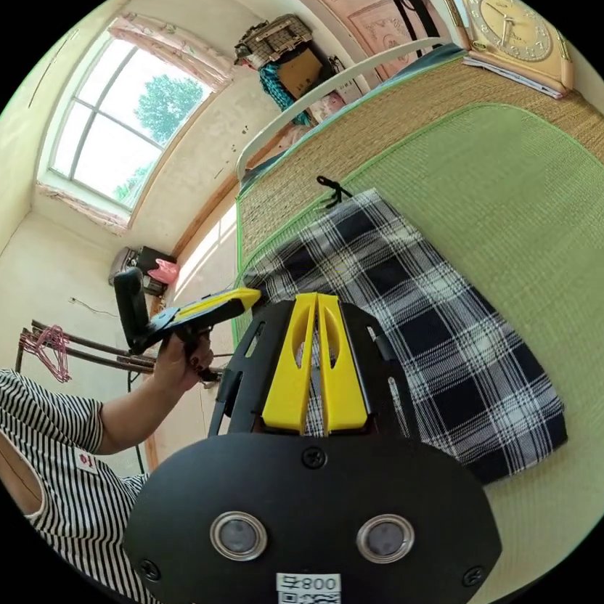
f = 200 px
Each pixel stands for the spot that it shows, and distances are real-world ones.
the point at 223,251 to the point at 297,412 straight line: 74.8 inches.
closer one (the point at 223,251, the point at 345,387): The point at 345,387.
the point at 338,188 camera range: 9.5 inches.
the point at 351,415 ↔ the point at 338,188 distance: 10.4 inches.
